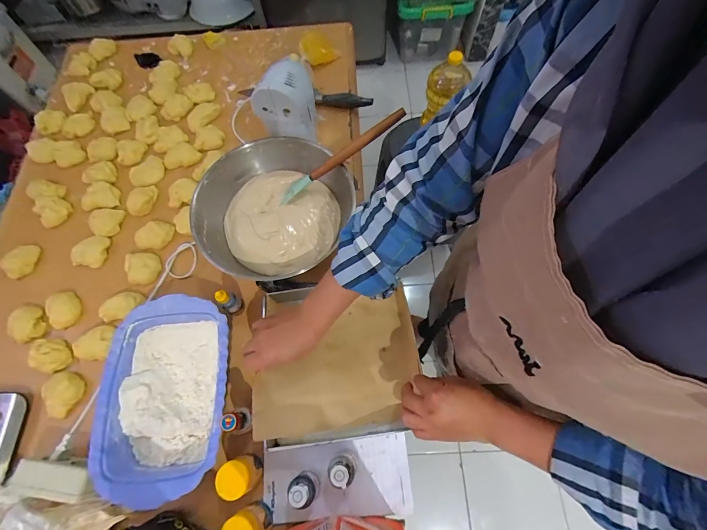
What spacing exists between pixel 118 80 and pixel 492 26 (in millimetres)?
1679

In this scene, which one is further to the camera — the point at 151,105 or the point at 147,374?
the point at 151,105

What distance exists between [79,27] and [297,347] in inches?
100.68

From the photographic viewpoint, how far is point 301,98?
53.7 centimetres

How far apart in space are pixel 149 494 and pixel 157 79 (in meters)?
0.839

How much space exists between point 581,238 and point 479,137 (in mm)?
131

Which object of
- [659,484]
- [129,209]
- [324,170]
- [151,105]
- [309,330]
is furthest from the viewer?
[151,105]

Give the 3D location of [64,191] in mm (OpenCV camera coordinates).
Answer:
(-590, -151, 674)

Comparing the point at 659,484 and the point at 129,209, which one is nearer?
the point at 659,484

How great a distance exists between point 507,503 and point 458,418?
110.4 cm

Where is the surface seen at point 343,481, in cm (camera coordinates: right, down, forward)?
(-1.3, 26.7, 40.8)

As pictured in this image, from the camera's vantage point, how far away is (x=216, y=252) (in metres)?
0.535

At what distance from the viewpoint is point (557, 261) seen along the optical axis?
0.173 metres

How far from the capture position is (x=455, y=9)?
160.1cm

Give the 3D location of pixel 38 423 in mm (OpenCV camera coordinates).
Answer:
(-499, 250, 522)

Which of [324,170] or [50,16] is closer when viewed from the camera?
[324,170]

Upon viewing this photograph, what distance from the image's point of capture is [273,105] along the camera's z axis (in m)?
0.522

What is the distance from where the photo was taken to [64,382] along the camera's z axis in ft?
1.700

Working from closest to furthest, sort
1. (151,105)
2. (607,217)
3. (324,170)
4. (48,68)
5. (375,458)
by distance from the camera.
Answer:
(607,217)
(375,458)
(324,170)
(151,105)
(48,68)

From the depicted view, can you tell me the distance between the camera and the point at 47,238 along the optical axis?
64.5cm

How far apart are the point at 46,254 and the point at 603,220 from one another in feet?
2.800

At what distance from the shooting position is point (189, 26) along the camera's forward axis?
1.863m

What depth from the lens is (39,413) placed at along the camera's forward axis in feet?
1.731
